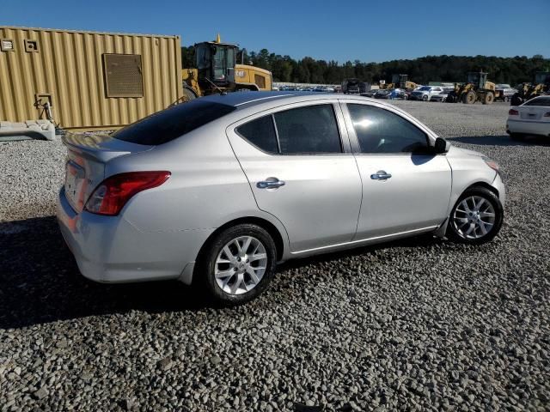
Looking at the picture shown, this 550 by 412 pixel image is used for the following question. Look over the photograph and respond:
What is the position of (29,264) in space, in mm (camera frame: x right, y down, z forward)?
(-2185, 524, 4012)

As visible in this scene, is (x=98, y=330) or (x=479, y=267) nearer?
(x=98, y=330)

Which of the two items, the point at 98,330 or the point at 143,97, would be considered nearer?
the point at 98,330

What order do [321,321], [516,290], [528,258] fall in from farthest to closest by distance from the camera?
[528,258] → [516,290] → [321,321]

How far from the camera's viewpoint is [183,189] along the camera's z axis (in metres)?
3.01

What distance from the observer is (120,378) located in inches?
102

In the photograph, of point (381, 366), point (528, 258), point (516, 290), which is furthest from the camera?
point (528, 258)

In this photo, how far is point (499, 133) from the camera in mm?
17141

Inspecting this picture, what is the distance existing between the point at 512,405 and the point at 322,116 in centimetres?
245

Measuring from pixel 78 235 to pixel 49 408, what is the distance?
3.63 ft

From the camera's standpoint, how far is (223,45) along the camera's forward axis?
1838cm

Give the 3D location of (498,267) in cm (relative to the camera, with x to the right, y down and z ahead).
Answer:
(215, 59, 432)

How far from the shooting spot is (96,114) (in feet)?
42.1

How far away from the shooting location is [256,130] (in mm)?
3443

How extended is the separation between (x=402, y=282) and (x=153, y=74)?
11798 millimetres

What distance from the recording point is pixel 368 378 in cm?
266

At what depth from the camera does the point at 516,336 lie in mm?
3141

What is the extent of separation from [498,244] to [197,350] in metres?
3.64

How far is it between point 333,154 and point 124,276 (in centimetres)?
190

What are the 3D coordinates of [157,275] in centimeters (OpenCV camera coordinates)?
(-81, 48, 310)

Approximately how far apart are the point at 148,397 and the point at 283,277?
1776mm

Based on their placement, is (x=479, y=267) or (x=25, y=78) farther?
(x=25, y=78)

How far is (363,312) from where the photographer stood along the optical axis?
340 cm
